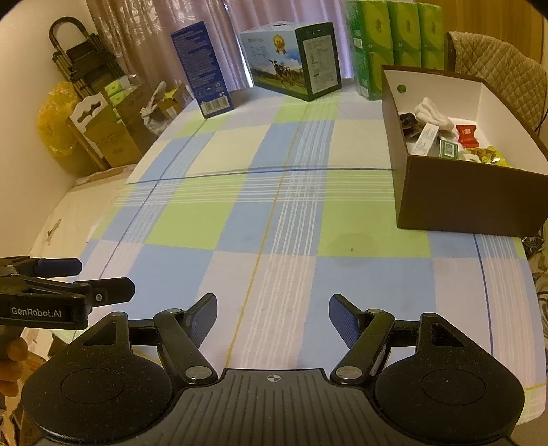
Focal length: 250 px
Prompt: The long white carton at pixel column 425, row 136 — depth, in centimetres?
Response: 35.9 centimetres

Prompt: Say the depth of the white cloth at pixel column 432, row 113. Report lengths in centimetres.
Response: 37.2 centimetres

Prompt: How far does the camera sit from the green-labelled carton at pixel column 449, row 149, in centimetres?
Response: 30.3 centimetres

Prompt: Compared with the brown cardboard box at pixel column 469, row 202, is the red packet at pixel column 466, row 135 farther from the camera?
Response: yes

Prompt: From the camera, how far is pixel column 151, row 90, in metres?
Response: 1.235 metres

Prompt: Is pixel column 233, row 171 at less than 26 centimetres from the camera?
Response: no

